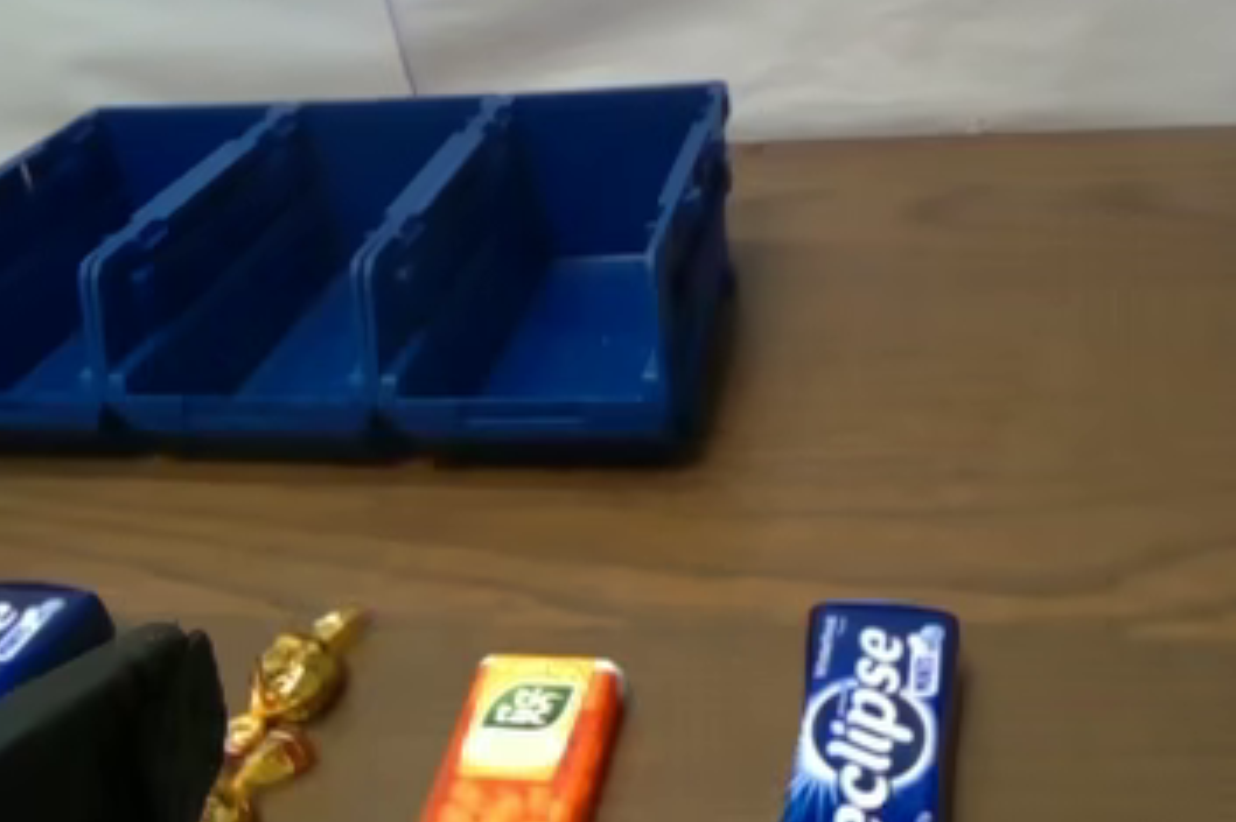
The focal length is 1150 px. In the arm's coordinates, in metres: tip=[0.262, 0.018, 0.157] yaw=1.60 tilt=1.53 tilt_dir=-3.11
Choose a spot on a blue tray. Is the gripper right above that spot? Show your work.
Blue tray: pixel (113, 264)
Where the gripper would land: below the image
Error right in the image ≈ -0.237 m
Error up in the image ≈ 0.268 m
Image right, in the arm's axes = (cos(yaw), sin(yaw)) = (cos(1.60), sin(1.60)) = (-0.029, 1.000)
Image up, in the arm's axes = (-sin(yaw), cos(yaw)) = (-1.000, -0.029)
Move = error right × image right + error up × image up = -0.237 × (-0.029, 1.000) + 0.268 × (-1.000, -0.029) = (-0.261, -0.245) m
New position = tip + move = (0.262, 0.018) + (-0.261, -0.245) = (0.001, -0.227) m
Distance to move = √((-0.261)² + (-0.245)²) = 0.358 m
Lined up (within 0.02 m)? 0.358 ≥ 0.02, so no
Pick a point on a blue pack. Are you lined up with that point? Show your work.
Blue pack: pixel (866, 788)
Where the gripper would land: below the image
Error right in the image ≈ 0.008 m
Error up in the image ≈ 0.092 m
Image right, in the arm's axes = (cos(yaw), sin(yaw)) = (cos(1.60), sin(1.60)) = (-0.029, 1.000)
Image up, in the arm's axes = (-sin(yaw), cos(yaw)) = (-1.000, -0.029)
Move = error right × image right + error up × image up = 0.008 × (-0.029, 1.000) + 0.092 × (-1.000, -0.029) = (-0.092, 0.005) m
New position = tip + move = (0.262, 0.018) + (-0.092, 0.005) = (0.170, 0.023) m
Distance to move = √((-0.092)² + 0.005²) = 0.092 m
Lined up (within 0.02 m)? 0.092 ≥ 0.02, so no
